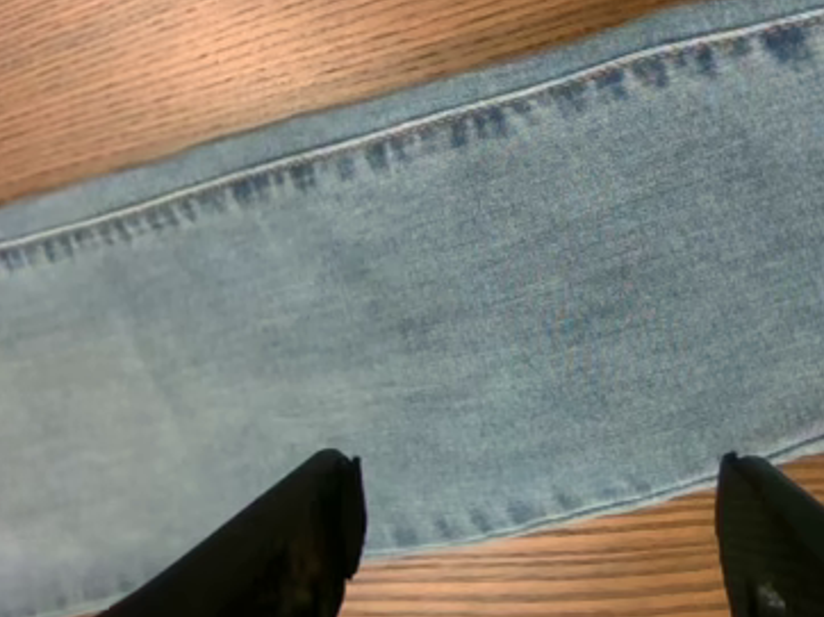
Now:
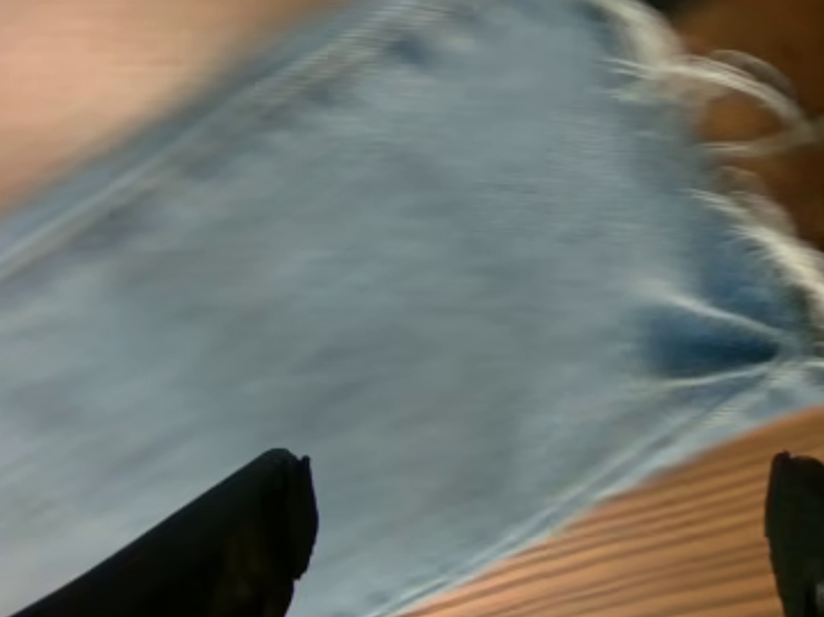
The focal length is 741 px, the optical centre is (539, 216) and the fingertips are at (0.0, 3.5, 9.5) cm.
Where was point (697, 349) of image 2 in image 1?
out of view
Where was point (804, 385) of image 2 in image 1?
out of view
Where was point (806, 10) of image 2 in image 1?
out of view
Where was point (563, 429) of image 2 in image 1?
[792, 387]
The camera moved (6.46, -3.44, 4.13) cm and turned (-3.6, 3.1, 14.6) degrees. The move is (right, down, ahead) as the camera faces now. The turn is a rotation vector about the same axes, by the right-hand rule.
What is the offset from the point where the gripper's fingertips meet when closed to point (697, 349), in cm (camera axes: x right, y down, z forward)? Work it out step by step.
In image 1: out of view, so can't triangulate
Depth ~ 16.6 cm
Right of the camera = (x - centre x) * depth / focal length = (697 - 539) * 16.6 / 741 = 3.5 cm
Down from the camera = (y - centre y) * depth / focal length = (349 - 216) * 16.6 / 741 = 3.0 cm
From the fingertips = (right, down, depth) - fingertips = (3.5, 3.0, 16.6) - (0.0, 3.5, 9.5) = (3.5, -0.5, 7.1) cm
Between the fingers? no
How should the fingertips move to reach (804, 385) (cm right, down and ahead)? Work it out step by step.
In image 1: out of view, so can't triangulate
Depth ~ 15.9 cm
Right of the camera = (x - centre x) * depth / focal length = (804 - 539) * 15.9 / 741 = 5.7 cm
Down from the camera = (y - centre y) * depth / focal length = (385 - 216) * 15.9 / 741 = 3.6 cm
From the fingertips = (right, down, depth) - fingertips = (5.7, 3.6, 15.9) - (0.0, 3.5, 9.5) = (5.7, 0.1, 6.4) cm
Between the fingers? no
